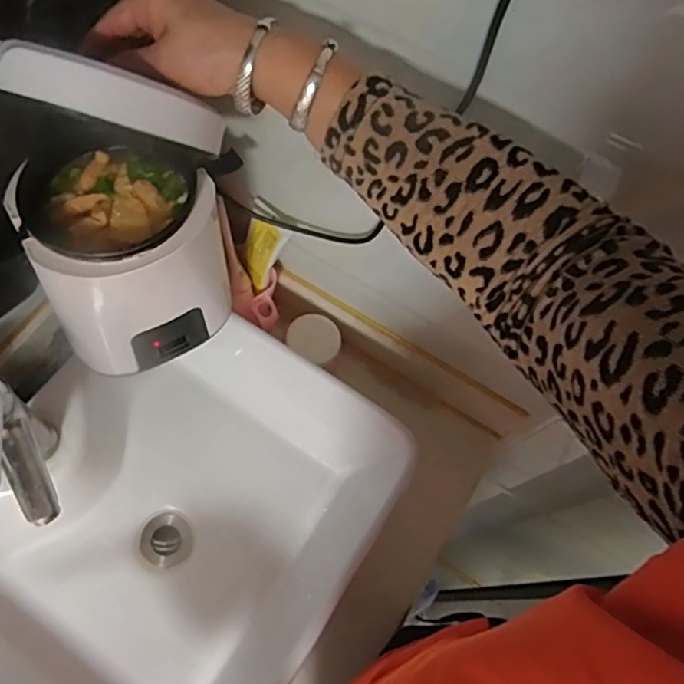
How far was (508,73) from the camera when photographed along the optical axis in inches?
15.82

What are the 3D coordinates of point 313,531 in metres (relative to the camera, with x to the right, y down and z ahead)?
(-0.034, 0.201, 0.610)

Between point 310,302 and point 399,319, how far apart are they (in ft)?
0.36

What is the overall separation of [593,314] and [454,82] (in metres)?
0.21

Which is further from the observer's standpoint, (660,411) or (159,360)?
(159,360)

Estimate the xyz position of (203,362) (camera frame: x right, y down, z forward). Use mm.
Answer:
(-164, 25, 656)

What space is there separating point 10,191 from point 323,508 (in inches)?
17.06

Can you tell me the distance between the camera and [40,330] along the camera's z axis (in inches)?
25.13

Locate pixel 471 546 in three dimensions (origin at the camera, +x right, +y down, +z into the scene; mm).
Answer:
(250, 417, 1221)

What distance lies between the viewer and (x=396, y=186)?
0.37 metres

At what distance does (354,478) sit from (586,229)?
1.231 ft

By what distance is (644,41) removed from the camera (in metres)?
0.35

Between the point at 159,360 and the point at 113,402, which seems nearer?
the point at 159,360

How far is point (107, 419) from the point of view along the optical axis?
616 mm

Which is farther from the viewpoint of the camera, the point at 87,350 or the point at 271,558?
the point at 271,558

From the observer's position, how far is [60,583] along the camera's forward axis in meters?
0.55

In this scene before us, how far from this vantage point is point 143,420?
2.095 ft

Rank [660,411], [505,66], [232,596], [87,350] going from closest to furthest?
[660,411] → [505,66] → [87,350] → [232,596]

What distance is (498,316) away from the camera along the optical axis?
14.92 inches

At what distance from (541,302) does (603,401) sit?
0.225 ft

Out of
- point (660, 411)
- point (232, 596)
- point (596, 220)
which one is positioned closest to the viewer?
point (660, 411)

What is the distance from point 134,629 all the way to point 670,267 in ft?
1.80

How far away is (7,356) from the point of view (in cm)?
59.9
